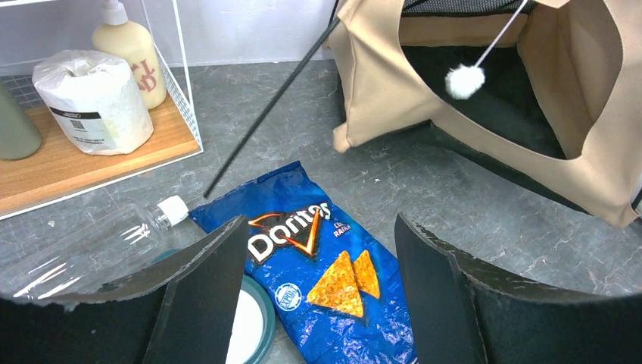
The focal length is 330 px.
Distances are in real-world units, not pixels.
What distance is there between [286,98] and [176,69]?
0.745 feet

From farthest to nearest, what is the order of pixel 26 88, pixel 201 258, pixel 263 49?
pixel 263 49, pixel 26 88, pixel 201 258

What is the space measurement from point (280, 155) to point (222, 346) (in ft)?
1.447

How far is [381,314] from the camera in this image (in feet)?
1.226

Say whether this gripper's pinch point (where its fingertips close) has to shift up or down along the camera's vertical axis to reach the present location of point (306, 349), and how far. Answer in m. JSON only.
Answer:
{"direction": "down", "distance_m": 0.155}

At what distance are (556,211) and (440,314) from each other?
1.926ft

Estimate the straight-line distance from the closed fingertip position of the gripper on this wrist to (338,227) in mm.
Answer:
275

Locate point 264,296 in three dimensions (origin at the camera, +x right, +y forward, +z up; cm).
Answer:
(-6.8, 35.9, -12.5)

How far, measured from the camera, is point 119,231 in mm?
415

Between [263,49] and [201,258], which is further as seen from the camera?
[263,49]

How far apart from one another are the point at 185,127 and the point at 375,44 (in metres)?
0.352

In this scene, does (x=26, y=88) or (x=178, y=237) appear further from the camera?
(x=26, y=88)

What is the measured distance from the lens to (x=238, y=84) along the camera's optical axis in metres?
0.636

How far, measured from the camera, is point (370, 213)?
494mm

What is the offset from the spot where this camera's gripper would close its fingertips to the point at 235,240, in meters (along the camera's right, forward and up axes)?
(-0.033, -0.025, -0.003)

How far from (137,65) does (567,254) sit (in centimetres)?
71.0

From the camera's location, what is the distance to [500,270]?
8.5 centimetres

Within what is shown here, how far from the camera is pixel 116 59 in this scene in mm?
433

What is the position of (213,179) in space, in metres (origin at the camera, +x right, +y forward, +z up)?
(-0.169, 0.489, 0.005)

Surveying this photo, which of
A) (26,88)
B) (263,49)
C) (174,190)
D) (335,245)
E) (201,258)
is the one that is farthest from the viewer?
(263,49)

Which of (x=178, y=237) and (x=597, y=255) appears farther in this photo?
(x=597, y=255)

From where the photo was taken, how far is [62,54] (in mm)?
420

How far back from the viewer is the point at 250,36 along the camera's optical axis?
658 millimetres

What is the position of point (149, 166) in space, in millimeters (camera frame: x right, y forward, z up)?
(-260, 480, 24)

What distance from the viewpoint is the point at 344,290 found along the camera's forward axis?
369 mm

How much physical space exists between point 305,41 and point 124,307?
2.383ft

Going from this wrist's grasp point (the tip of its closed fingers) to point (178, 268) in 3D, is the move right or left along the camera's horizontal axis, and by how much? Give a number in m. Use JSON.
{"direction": "left", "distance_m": 0.038}
